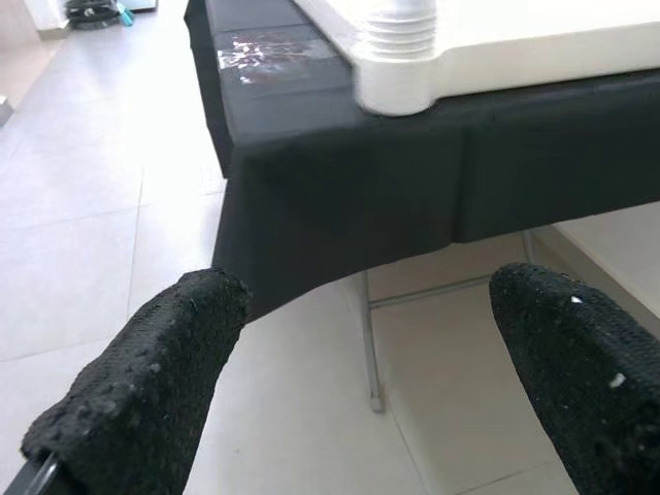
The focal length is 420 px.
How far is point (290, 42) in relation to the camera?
402mm

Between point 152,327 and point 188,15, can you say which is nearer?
point 152,327

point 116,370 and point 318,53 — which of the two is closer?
point 116,370

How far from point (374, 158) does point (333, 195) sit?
0.036 metres

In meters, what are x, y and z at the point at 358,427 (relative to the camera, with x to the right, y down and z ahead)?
(0.042, 0.375, 0.860)

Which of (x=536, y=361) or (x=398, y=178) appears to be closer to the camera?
(x=536, y=361)

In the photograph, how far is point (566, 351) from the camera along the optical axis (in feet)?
0.236

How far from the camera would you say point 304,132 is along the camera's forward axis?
0.851 feet

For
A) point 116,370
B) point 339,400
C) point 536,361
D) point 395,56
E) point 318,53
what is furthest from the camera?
point 339,400

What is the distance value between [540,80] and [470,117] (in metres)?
0.061

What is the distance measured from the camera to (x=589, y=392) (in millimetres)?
67

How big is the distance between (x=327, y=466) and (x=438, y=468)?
0.214 metres

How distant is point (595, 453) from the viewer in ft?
0.216

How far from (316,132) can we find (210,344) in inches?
7.85

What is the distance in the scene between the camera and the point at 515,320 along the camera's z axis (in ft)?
0.295

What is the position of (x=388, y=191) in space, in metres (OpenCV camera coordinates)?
(0.035, -0.037, 0.286)

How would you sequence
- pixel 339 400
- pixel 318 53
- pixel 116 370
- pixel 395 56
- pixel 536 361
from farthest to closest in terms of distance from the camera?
pixel 339 400
pixel 318 53
pixel 395 56
pixel 536 361
pixel 116 370

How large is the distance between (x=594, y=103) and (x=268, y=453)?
0.800 meters

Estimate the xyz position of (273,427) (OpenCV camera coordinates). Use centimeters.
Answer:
(-13.2, 37.6, 86.0)

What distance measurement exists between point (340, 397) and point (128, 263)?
2.528 feet

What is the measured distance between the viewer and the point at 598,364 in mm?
65

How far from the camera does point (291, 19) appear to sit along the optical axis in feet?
1.548

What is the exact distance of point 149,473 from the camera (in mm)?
62
